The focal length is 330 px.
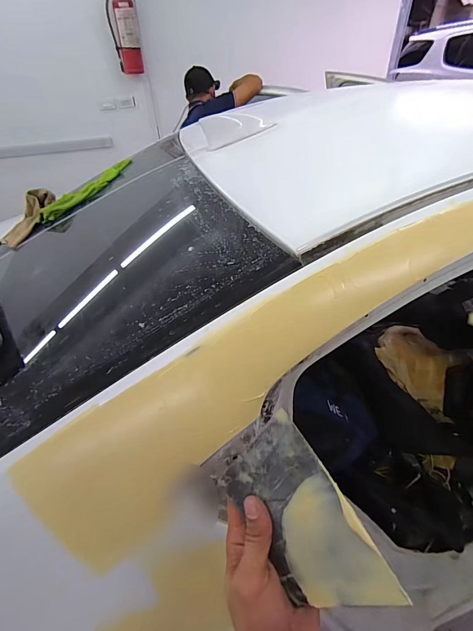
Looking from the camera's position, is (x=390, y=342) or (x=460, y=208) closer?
(x=460, y=208)

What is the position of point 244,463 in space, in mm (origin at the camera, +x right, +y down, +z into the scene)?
(7, 130, 294)

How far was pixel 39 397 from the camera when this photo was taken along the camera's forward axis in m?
0.46

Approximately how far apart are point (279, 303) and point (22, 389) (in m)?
0.38

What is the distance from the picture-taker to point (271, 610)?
0.25 meters

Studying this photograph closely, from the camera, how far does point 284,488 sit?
275 millimetres

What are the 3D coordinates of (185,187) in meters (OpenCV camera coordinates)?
(-0.108, -0.270, 0.705)

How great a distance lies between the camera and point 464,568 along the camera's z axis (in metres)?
1.01

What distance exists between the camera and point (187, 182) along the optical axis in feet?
2.38

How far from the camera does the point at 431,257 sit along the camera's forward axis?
1.434 feet

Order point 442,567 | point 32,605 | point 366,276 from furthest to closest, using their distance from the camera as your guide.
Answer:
point 442,567, point 32,605, point 366,276

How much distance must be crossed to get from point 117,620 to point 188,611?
0.10m

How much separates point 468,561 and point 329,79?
2.64 metres

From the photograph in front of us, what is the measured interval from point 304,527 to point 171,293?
33.2 cm

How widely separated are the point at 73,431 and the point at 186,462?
0.491ft

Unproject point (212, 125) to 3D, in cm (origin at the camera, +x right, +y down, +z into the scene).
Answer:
(-5.7, -45.1, 78.9)

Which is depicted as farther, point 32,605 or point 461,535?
point 461,535

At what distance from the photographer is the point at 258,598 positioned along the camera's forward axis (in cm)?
24.9

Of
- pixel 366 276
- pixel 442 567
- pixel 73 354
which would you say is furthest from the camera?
pixel 442 567

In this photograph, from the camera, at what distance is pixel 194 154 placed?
84.3 centimetres

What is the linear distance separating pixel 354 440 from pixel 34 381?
2.473 ft

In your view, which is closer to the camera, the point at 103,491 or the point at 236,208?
the point at 103,491

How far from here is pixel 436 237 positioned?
1.430ft
